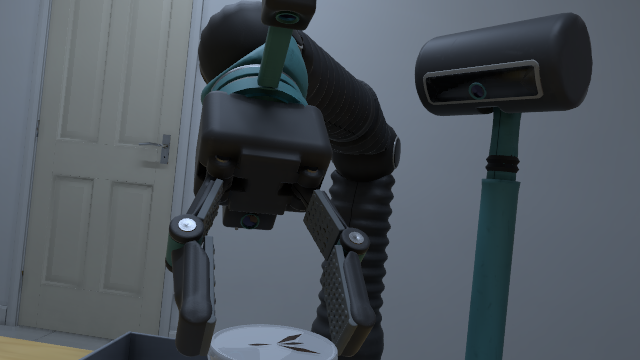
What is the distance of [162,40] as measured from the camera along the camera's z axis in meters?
2.468

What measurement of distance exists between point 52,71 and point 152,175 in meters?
0.789

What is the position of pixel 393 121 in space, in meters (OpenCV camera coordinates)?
(0.351, -0.280, 2.295)

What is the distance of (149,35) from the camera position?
2474 millimetres

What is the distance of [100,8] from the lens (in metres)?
2.514

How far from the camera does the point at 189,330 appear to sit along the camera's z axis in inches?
7.05

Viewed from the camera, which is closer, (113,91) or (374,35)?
(374,35)

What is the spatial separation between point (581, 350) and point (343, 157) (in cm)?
202.2

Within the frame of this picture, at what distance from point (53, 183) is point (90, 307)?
0.679m

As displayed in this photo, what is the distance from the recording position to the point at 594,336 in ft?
7.074

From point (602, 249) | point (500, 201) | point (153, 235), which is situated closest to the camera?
point (500, 201)

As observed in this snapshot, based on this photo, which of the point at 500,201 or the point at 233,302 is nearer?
the point at 500,201

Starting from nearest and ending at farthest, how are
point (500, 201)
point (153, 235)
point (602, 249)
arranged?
point (500, 201) → point (602, 249) → point (153, 235)

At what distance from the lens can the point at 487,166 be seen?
66.4 cm

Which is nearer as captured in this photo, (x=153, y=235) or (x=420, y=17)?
(x=420, y=17)

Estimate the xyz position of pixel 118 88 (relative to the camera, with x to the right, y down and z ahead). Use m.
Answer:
(-1.044, -0.474, 2.487)

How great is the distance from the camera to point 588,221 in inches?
85.42

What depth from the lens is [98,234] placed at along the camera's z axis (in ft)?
8.151

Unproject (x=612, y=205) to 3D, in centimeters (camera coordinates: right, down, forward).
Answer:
(131.5, 11.5, 215.8)

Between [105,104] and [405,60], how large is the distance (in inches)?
60.92

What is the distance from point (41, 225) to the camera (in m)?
2.527

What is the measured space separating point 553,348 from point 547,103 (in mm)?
1984

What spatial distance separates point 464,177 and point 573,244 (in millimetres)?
567
